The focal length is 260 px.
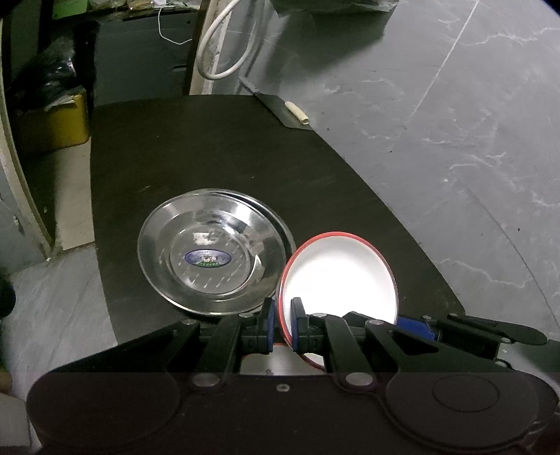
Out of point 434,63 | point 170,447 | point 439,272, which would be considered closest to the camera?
point 170,447

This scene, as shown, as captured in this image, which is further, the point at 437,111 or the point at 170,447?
the point at 437,111

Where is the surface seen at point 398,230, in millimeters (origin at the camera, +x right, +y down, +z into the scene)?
(213, -18, 454)

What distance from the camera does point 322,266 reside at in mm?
176

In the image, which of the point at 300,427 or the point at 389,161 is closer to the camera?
the point at 300,427

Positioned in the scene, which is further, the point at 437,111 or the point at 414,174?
the point at 414,174

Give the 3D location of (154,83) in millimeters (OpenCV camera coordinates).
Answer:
(-594, -720, 931)

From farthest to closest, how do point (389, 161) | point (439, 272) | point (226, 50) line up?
point (226, 50) → point (389, 161) → point (439, 272)

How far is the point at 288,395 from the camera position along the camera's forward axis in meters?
0.05

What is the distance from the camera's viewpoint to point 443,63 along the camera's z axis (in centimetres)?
30.1

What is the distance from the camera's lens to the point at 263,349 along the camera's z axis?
0.10 metres

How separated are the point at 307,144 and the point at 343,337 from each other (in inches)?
20.15

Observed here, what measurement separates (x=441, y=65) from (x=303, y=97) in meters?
0.36

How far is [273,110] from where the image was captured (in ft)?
1.91

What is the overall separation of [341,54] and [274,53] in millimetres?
258

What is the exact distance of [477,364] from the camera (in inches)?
2.20

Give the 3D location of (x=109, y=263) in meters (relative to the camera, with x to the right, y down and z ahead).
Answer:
(-0.193, 0.026, 0.242)

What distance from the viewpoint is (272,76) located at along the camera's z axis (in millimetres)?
651

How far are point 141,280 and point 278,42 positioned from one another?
709mm

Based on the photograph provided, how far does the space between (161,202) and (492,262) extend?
523 millimetres

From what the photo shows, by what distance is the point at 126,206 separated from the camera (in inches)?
11.53

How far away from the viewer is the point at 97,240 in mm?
251

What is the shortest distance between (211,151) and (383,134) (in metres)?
0.33
